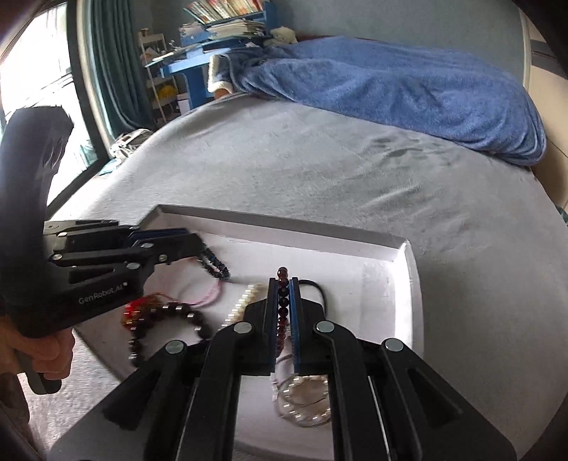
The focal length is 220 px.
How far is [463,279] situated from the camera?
18.0 cm

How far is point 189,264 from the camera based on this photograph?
221mm

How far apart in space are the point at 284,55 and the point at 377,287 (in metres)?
1.090

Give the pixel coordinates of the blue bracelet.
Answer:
(217, 266)

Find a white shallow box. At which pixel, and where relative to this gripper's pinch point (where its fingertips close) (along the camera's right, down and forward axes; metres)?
(284, 223), offset (0.002, -0.045, 0.082)

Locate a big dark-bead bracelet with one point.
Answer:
(167,316)

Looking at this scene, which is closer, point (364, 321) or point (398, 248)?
point (364, 321)

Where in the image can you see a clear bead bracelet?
[305,401]

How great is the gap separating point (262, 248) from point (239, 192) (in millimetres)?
120

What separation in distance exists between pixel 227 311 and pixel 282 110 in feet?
2.136

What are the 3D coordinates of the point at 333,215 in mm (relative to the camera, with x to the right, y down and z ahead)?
(65, -22, 268)

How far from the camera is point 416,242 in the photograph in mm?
227

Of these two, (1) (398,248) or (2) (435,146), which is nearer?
(1) (398,248)

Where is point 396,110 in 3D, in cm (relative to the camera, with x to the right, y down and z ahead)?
(37.5, -39.8, 56.0)

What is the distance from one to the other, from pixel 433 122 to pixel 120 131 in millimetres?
2032

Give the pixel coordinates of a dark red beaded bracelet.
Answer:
(283, 301)

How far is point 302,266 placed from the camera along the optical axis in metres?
0.208

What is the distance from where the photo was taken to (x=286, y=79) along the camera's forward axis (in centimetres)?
67.4

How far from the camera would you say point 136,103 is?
1326 millimetres

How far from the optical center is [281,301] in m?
0.115

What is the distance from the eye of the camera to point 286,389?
0.128m

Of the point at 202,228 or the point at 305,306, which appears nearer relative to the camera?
the point at 305,306
